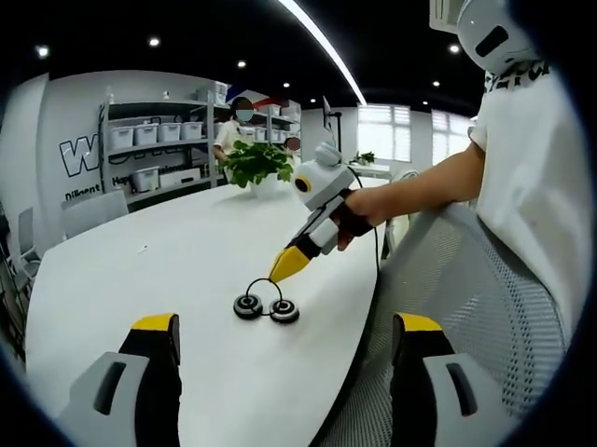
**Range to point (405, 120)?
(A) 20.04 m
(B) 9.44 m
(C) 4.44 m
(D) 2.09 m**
(C)

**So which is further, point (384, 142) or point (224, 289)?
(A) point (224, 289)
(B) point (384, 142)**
(B)

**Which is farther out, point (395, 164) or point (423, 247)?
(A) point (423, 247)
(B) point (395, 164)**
(B)

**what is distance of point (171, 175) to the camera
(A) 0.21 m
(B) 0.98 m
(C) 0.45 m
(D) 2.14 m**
(D)

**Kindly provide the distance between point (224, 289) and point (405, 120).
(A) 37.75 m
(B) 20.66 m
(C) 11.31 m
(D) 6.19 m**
(D)

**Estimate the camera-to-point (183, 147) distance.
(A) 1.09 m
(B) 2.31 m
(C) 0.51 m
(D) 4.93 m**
(B)

